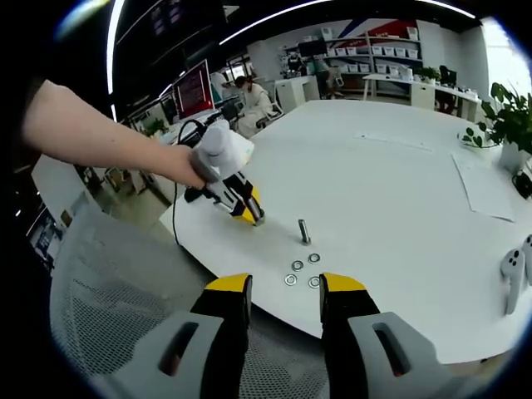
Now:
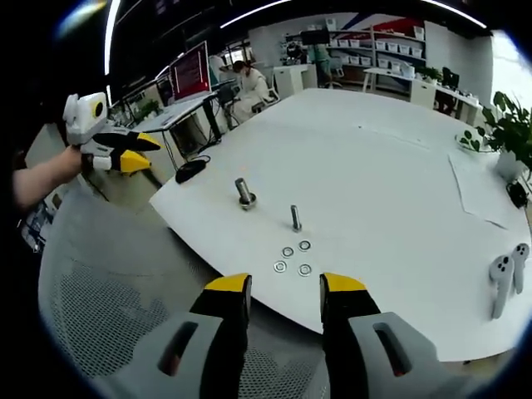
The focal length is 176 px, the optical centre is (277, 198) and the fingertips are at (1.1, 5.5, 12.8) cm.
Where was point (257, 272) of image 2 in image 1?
[268, 285]
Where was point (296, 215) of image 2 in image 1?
[304, 229]
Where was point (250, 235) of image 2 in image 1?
[260, 250]
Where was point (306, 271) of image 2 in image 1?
[316, 283]
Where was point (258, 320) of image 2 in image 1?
[271, 333]
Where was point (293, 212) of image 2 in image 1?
[301, 226]
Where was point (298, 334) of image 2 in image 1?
[311, 346]
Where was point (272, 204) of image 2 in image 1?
[280, 218]
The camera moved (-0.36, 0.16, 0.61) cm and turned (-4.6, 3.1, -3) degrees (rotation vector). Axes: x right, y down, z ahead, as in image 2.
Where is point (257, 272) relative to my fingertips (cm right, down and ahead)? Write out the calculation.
Match in image 1: (268, 285)
Lens distortion: small
With the camera's turn undone = (268, 285) rotated by (4.6, -3.1, 3) degrees = (255, 268)
Parallax in y = 268 - 272 = -4 px, too small to triangulate
Estimated depth ≈ 26.0 cm
Right of the camera ≈ -3.3 cm
Down from the camera ≈ 11.7 cm
Offset = (right, down, depth) - fingertips = (-3.3, 11.7, 26.0) - (1.1, 5.5, 12.8) = (-4.4, 6.2, 13.2) cm
Between the fingers? no
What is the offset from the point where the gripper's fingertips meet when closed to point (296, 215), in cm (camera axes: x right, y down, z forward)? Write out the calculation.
Match in image 1: (304, 229)
Lens distortion: small
With the camera's turn undone = (304, 229) rotated by (4.6, -3.1, 3) degrees = (293, 216)
Parallax in x = 293 - 296 = -3 px, too small to triangulate
Estimated depth ≈ 27.2 cm
Right of the camera = (x - centre x) * depth / focal length = (296 - 277) * 27.2 / 176 = 2.9 cm
Down from the camera = (y - centre y) * depth / focal length = (215 - 198) * 27.2 / 176 = 2.6 cm
Offset = (right, down, depth) - fingertips = (2.9, 2.6, 27.2) - (1.1, 5.5, 12.8) = (1.8, -2.9, 14.4) cm
Between the fingers? no
